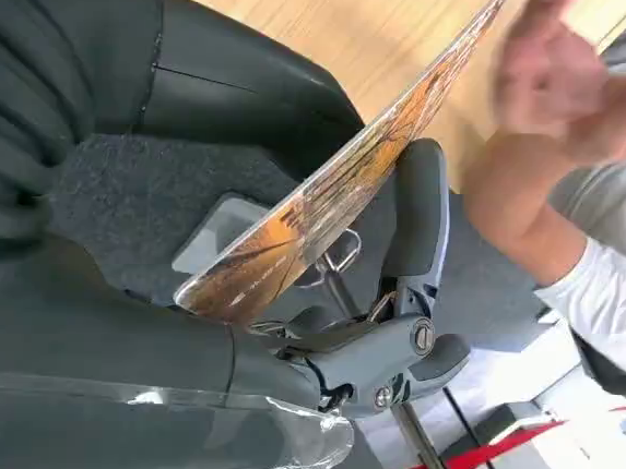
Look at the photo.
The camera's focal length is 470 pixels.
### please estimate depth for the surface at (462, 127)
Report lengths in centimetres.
Depth: 48.8 centimetres.

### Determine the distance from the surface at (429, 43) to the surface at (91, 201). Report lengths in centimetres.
Roughly 113.1 centimetres in a straight line.

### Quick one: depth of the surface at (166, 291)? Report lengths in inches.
66.6 inches from the camera.

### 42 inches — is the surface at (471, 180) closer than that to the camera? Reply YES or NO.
YES

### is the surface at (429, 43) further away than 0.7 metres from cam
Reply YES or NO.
NO

